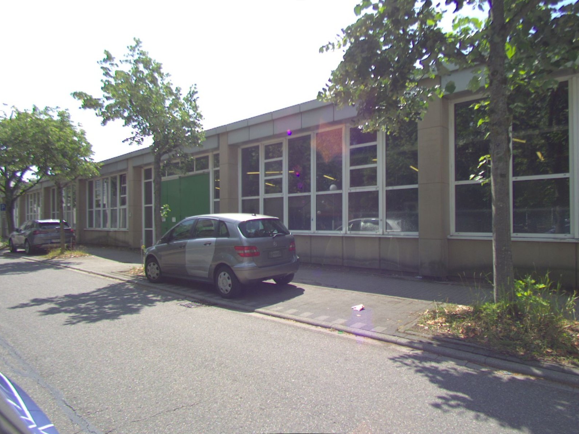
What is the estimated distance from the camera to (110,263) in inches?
574

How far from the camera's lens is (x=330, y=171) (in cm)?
3104

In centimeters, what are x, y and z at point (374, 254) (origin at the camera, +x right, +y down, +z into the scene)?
(225, 97, 944)

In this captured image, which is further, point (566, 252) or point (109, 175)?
point (109, 175)

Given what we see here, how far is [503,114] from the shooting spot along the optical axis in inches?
174

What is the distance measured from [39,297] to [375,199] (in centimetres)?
796

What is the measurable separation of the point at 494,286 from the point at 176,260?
22.2 feet

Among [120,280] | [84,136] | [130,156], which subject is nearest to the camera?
[120,280]

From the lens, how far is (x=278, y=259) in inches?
284

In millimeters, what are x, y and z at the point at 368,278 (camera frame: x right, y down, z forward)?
(1992, 1501, 9033)

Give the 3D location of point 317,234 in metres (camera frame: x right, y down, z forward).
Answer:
(0.86, 0.50, 10.87)

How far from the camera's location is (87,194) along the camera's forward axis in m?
23.8

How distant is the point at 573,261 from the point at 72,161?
17.1 meters

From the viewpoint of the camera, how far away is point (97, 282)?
960 cm

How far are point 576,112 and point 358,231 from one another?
6.05 meters

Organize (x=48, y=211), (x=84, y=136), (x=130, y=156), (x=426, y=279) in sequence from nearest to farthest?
(x=426, y=279) → (x=84, y=136) → (x=130, y=156) → (x=48, y=211)

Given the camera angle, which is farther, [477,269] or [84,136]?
[84,136]

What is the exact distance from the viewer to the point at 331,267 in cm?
1038

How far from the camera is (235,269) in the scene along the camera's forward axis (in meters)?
6.63

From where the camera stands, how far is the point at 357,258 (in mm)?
9769

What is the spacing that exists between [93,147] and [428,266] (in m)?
14.0

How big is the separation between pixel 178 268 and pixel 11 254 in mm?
16850

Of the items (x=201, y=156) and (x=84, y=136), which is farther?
(x=84, y=136)
